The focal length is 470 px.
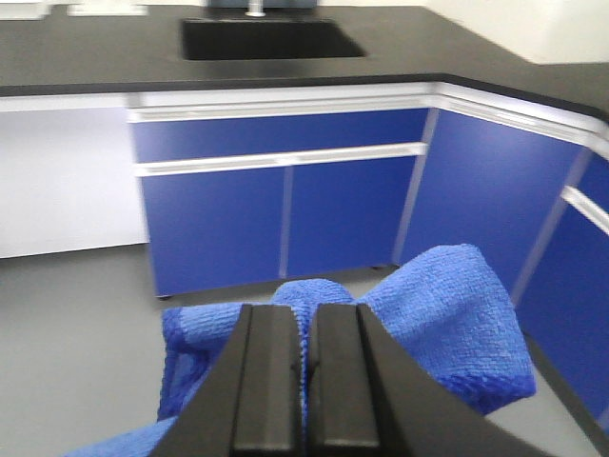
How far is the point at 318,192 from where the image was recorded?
1323mm

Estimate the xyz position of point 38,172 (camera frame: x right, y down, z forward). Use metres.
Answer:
(-0.813, -0.123, 1.447)

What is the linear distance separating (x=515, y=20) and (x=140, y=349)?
4.720 feet

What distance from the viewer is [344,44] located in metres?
1.387

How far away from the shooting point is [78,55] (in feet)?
3.682

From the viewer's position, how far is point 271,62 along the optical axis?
1159 millimetres

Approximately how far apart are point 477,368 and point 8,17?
161.3cm

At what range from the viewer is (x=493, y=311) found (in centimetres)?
16.6

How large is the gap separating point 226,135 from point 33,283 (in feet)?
3.097

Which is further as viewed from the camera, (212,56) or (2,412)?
(212,56)

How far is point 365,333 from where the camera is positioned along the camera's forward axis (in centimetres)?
9.8

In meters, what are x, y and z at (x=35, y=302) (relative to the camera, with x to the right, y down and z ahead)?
(-0.863, 0.286, 1.521)

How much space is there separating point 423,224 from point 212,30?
34.74 inches

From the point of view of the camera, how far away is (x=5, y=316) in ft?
4.812

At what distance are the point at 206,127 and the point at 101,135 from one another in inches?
18.82

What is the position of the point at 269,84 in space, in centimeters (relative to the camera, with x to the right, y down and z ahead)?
(-8.0, -29.4, 107.3)

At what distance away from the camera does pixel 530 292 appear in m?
1.328

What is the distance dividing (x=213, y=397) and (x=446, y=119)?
126.3 centimetres

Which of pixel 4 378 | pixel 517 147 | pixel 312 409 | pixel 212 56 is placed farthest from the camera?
pixel 212 56

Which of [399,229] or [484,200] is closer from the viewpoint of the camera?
[484,200]

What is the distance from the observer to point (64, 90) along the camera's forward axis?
38.96 inches

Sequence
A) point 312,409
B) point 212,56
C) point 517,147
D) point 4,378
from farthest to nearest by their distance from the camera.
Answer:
1. point 212,56
2. point 4,378
3. point 517,147
4. point 312,409

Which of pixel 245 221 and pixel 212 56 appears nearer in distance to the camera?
pixel 245 221
